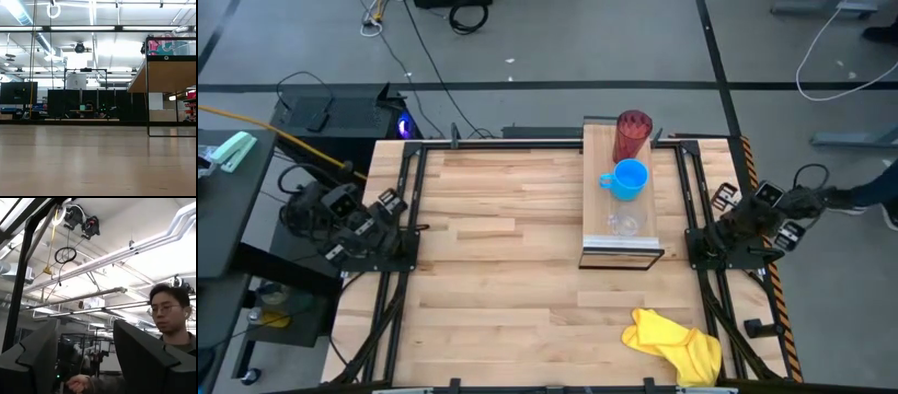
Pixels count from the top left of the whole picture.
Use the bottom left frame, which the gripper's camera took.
[request] How far does the camera sit from the person at (178, 336)? No need to be exact.
[reply] 3 ft.
[request] What is the depth value of point (132, 240)? No need to be exact.
[reply] 10 ft.
[request] From where this photo was taken, how far away is point (186, 310)? No need to be exact.
[reply] 3 ft.
[request] From the camera's point of view, is point (147, 326) more than 40 ft away?
[reply] Nope.
[request] Find the distance between point (36, 271) and the camera. No need to be exact.
[reply] 13 ft.
[request] Is it more than 20 ft from the camera to point (121, 233)?
[reply] Nope.
[request] For this image, determine the depth of point (154, 255). No need to be exact.
[reply] 11 ft.
[request] Where along the depth axis is point (22, 254), counting from the camera? No need to be exact.
[reply] 3 ft.
